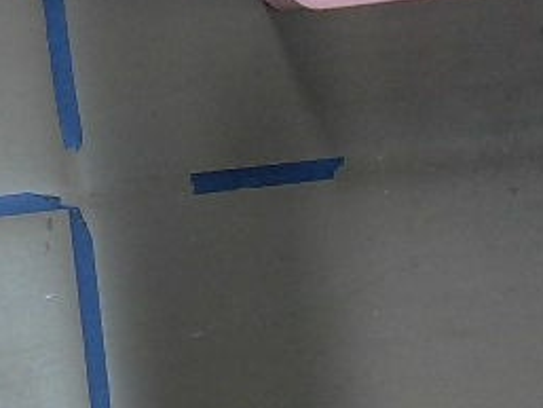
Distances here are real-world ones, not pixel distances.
Q1. How much distance lies between the spot at [222, 318] and the spot at [328, 358], point to point? Round it.
A1. The distance is about 2 in.

Q2. Let me know the depth of the spot at [222, 318]. Round it.
A2. It's 19 in away.

Q3. camera to the spot at [480, 36] distance pls
Round it.
A3. 19 in from the camera.

